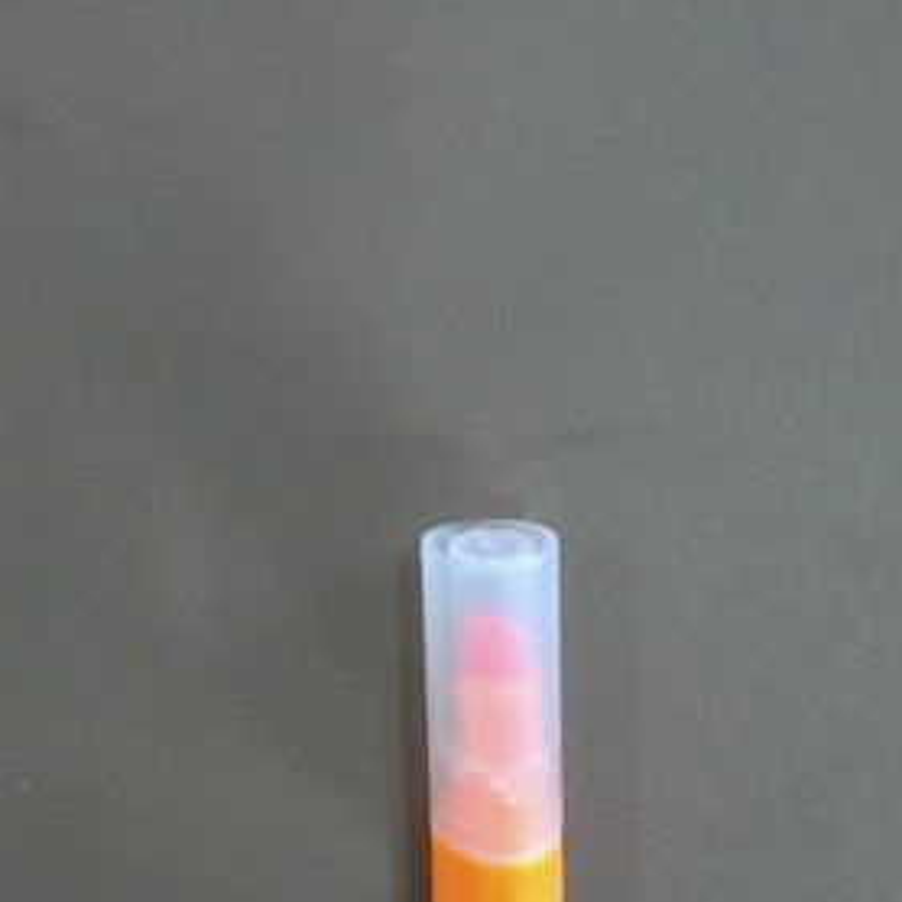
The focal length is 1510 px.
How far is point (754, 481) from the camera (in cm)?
18.0
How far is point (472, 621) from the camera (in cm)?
17.1
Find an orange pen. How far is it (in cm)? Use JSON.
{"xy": [488, 572], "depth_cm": 17.0}
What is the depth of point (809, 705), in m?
0.185
